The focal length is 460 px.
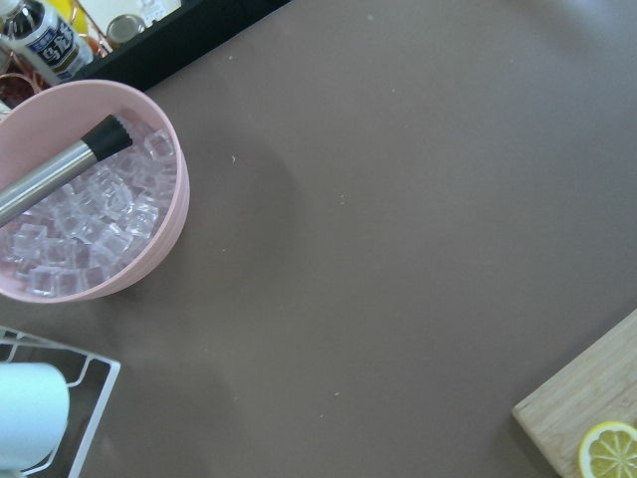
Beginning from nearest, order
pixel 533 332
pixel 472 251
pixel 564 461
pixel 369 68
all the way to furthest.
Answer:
pixel 564 461, pixel 533 332, pixel 472 251, pixel 369 68

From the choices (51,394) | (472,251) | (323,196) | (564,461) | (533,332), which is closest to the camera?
(51,394)

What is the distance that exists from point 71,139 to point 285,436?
0.339 meters

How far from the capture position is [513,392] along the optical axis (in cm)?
39.3

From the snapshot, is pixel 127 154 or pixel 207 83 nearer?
pixel 127 154

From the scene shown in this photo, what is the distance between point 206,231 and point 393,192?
0.190 metres

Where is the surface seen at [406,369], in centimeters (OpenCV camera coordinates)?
(7.7, 11.2, 40.6)

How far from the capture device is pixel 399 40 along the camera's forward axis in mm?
504

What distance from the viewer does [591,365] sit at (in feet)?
1.246

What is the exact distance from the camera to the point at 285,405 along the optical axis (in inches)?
16.06

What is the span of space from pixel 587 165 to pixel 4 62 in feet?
2.006

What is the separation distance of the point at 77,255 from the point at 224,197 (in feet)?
0.478

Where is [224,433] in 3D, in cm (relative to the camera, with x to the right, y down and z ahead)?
(-8.3, 16.8, 40.6)

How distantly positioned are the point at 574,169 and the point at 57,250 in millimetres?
478

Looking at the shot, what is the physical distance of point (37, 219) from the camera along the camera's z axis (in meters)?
0.402

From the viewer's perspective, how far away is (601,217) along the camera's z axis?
0.428 meters

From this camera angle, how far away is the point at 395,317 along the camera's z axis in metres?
0.420

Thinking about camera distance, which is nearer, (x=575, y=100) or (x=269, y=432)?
(x=269, y=432)

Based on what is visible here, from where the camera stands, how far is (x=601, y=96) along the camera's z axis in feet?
1.516

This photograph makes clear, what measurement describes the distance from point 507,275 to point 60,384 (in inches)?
14.95

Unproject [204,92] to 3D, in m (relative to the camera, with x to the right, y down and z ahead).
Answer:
(-0.126, -0.165, 0.511)

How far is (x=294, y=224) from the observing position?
0.456m
